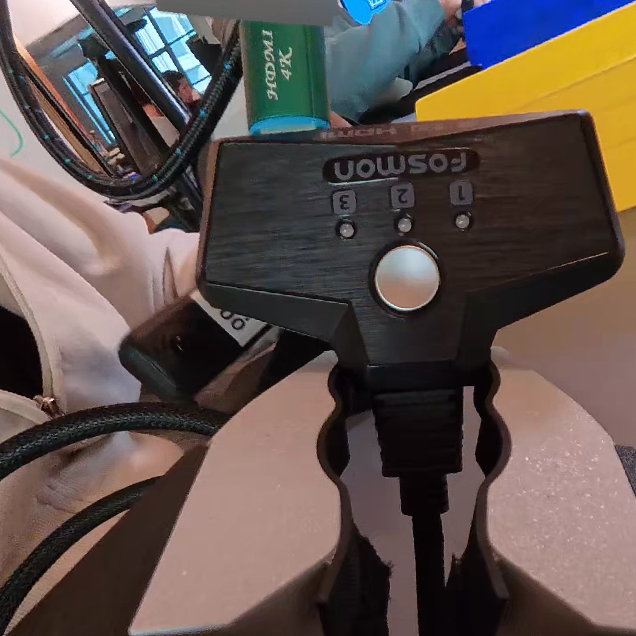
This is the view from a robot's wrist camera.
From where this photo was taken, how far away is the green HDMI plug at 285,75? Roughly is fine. about 0.12 m
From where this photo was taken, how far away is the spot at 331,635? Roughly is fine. about 0.07 m
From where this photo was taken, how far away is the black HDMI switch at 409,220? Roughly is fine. about 0.11 m
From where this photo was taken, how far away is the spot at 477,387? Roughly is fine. about 0.12 m
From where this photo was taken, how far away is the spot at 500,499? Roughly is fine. about 0.07 m
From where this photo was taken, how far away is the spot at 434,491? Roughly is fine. about 0.12 m
